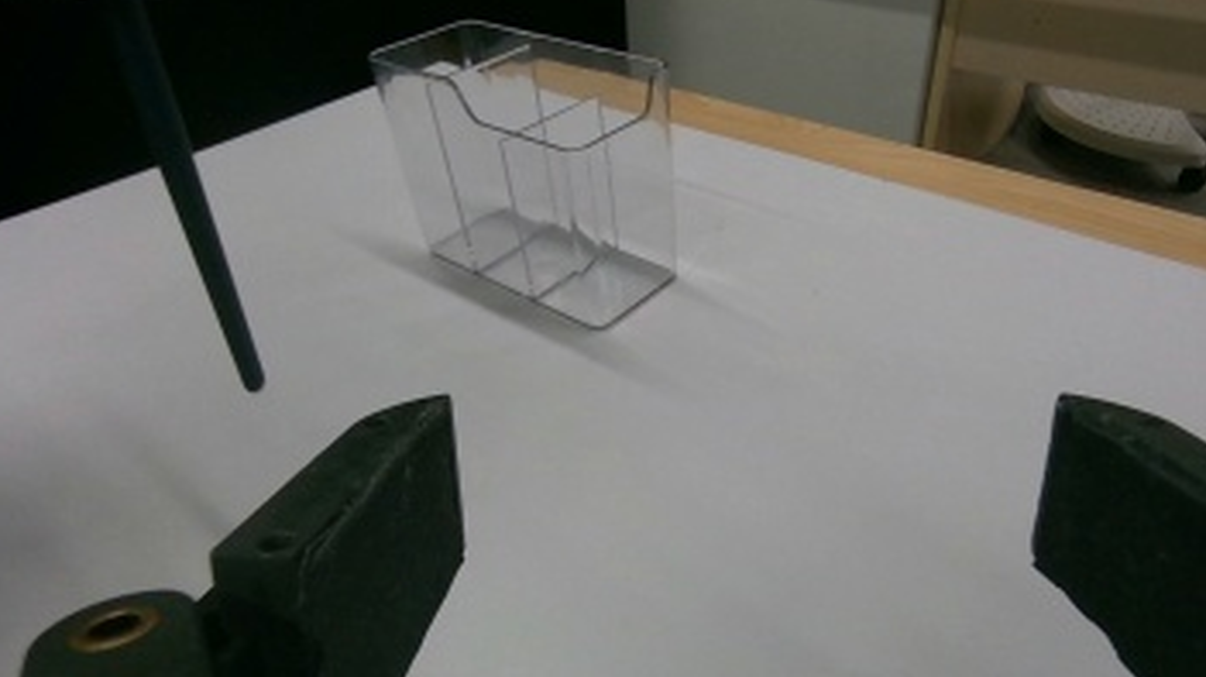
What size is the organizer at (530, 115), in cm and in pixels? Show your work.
True span ≈ 12.1 cm
Edge pixels: (518, 33), (531, 297)
Apparent span = √((531 - 518)² + (297 - 33)²) = 264 px
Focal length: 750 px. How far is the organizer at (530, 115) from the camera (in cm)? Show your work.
Depth = focal length × true span / apparent span = 750 × 12.1 / 264 = 34.4 cm
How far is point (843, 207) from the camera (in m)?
0.41
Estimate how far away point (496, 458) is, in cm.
27.8
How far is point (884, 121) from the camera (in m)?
1.48
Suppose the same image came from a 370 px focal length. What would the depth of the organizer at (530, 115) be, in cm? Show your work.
Depth = focal length × true span / apparent span = 370 × 12.1 / 264 = 17.0 cm
